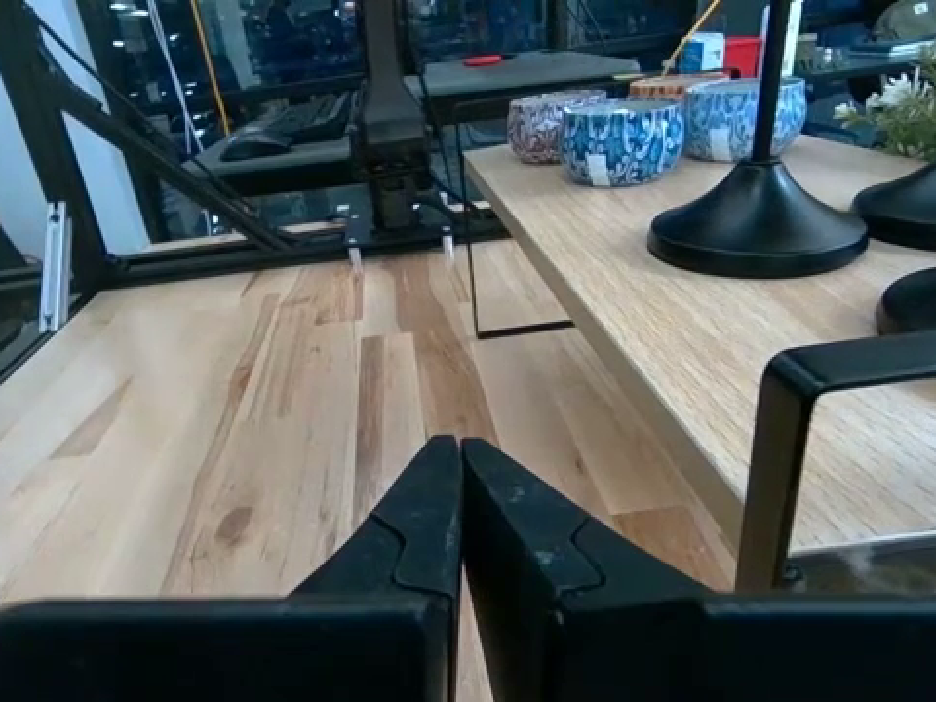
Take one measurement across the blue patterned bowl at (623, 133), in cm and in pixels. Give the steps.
Physical span: about 6.2 cm
Edge pixels: (562, 143), (681, 143)
Span in pixels = 681 - 562 = 119 px
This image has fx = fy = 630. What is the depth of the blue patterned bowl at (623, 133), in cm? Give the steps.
Distance = focal length * physical span / span in pixels = 630 * 6.2 / 119 = 32.8 cm
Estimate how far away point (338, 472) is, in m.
0.377
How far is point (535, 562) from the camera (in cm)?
6.4
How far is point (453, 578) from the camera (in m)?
0.061
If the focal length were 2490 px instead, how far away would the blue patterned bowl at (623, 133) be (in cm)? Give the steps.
Distance = focal length * physical span / span in pixels = 2490 * 6.2 / 119 = 129.7 cm
